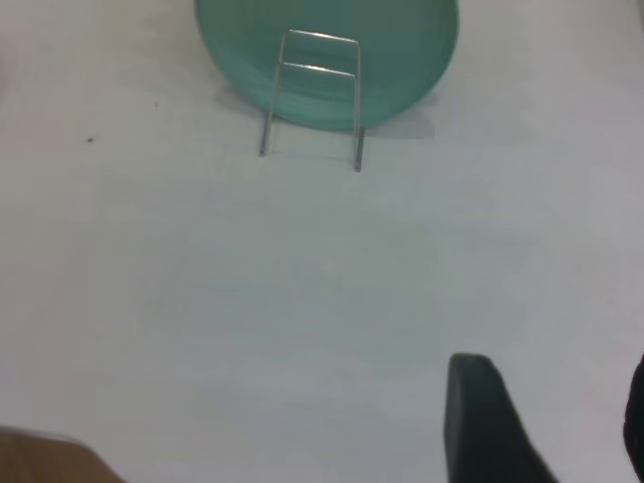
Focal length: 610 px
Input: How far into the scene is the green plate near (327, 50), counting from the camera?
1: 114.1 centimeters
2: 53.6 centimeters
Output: 2
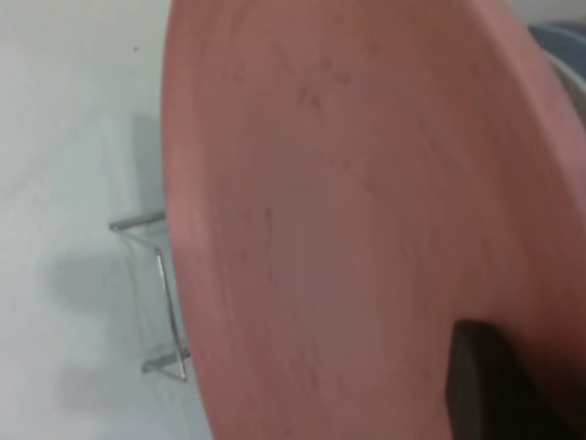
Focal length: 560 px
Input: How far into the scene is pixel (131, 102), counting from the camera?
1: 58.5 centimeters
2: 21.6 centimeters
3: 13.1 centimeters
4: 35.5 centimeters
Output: 4
